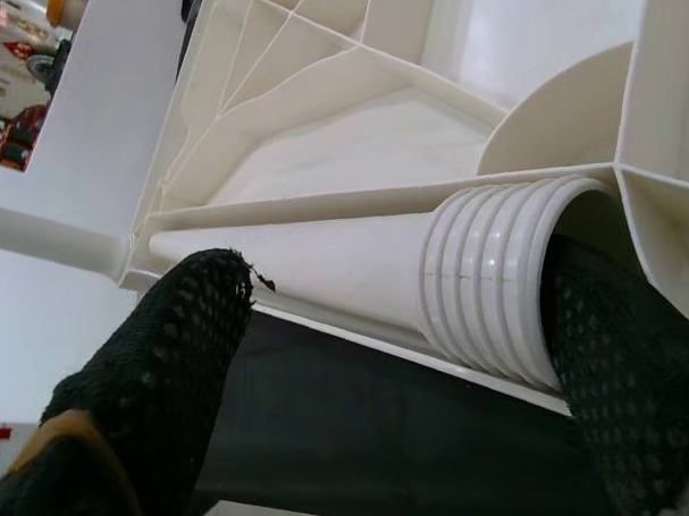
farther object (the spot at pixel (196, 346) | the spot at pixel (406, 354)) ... The spot at pixel (406, 354)
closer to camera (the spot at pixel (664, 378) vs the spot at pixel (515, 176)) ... The spot at pixel (664, 378)
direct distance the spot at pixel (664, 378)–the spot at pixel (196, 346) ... 65 millimetres
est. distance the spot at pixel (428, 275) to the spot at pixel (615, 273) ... 31 millimetres
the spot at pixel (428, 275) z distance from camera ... 88 millimetres
